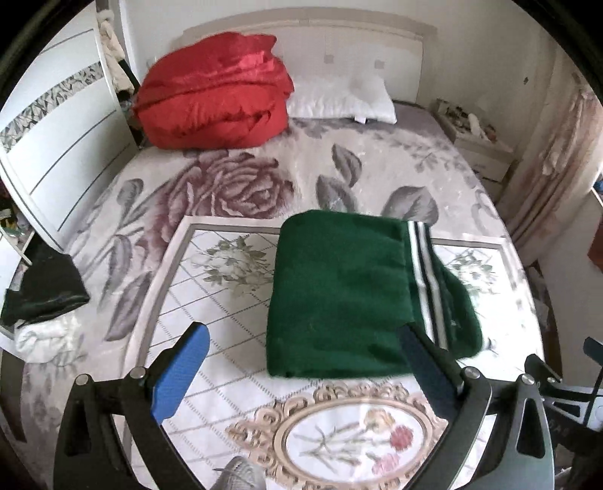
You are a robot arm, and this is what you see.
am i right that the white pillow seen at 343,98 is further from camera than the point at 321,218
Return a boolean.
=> True
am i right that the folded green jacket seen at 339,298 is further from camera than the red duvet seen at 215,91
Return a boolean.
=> False
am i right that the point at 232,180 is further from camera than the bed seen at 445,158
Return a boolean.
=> False
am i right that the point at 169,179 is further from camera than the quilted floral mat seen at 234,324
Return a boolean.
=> True
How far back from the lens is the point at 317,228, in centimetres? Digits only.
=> 39.0
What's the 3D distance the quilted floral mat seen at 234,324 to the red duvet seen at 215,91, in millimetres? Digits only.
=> 716
